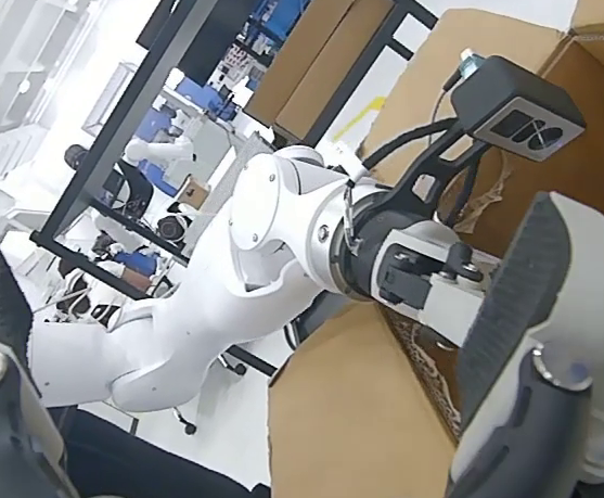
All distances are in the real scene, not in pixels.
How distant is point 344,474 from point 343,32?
79.0 cm

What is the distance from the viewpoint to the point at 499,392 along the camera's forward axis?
8.0 cm

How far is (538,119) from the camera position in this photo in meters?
0.268

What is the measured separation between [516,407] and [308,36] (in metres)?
0.935

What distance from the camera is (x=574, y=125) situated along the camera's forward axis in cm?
27.5

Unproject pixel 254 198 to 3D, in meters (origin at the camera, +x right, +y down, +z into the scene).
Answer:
(-0.035, -0.033, 0.387)

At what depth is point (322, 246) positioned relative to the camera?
33.9 centimetres

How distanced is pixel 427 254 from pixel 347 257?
0.066 metres

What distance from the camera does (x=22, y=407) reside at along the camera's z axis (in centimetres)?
7.9

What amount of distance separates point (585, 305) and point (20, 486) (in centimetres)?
8.0

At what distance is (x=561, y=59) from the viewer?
1.197ft

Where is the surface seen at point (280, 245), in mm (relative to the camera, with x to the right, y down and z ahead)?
(-16, 1, 385)

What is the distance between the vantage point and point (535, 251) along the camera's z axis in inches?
3.53

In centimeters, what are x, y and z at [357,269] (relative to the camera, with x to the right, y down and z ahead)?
(3.2, 1.5, 31.1)

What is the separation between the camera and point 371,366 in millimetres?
358

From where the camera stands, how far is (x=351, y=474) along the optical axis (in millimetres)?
311
